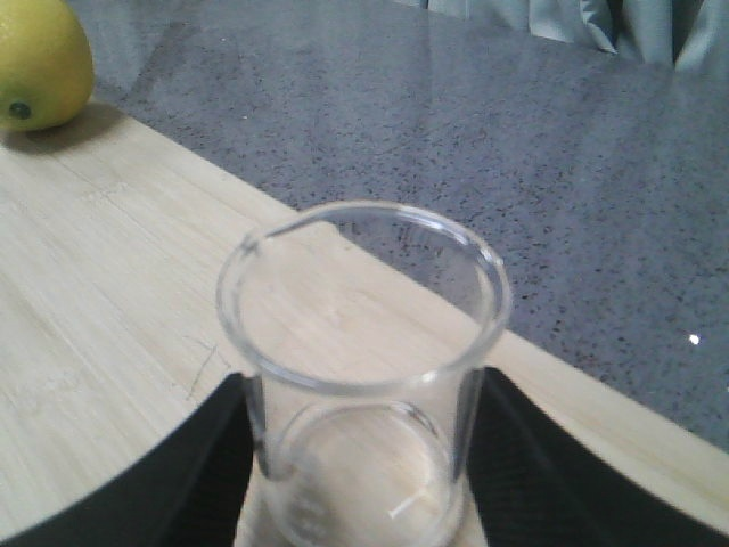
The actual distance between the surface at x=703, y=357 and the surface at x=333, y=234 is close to 130 millimeters.
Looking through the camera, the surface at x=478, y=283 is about 168 millimeters away.
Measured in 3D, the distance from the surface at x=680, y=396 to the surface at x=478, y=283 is 71 millimeters.
